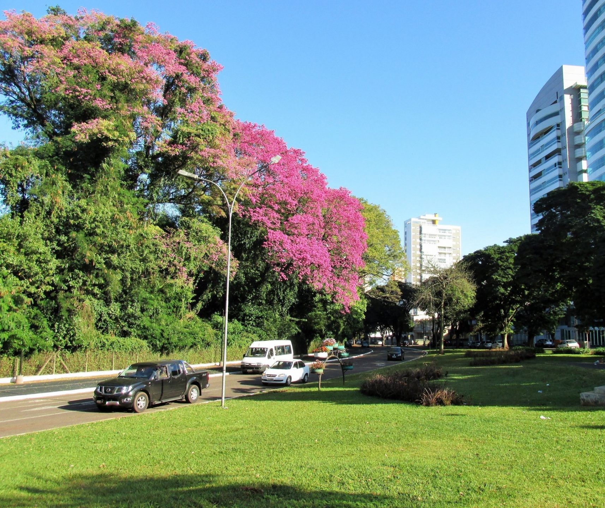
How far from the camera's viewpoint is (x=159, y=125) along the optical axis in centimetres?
2852

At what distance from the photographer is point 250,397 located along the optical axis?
17.7 metres

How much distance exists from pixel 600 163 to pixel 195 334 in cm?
6404

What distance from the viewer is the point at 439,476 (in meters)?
6.27

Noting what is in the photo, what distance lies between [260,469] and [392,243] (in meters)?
43.8

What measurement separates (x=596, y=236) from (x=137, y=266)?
88.7 feet

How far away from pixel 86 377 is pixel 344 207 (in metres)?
22.2

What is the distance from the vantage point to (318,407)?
44.7 ft

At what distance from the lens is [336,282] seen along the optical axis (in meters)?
36.4

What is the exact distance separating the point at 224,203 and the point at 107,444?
80.7 ft

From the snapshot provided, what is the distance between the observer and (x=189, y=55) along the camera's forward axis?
29891 mm

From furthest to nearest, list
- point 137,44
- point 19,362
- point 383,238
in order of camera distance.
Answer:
point 383,238 → point 137,44 → point 19,362

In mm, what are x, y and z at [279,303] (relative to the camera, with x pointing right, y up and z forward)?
(-2005, -4332, 40438)

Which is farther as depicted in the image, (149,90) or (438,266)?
(438,266)

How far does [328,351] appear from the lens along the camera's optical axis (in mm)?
44781

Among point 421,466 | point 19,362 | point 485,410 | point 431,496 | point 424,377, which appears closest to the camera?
point 431,496

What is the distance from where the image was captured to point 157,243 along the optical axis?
2900cm

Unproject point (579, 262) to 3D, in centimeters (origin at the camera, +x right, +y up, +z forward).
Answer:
(1822, -57, 3072)

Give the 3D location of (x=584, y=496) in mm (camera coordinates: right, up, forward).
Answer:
(3249, -2793, 5367)

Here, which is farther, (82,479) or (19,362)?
(19,362)

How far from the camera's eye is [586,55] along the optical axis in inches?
2857

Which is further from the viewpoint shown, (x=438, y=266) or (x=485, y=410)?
(x=438, y=266)

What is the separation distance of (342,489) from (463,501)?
56.5 inches
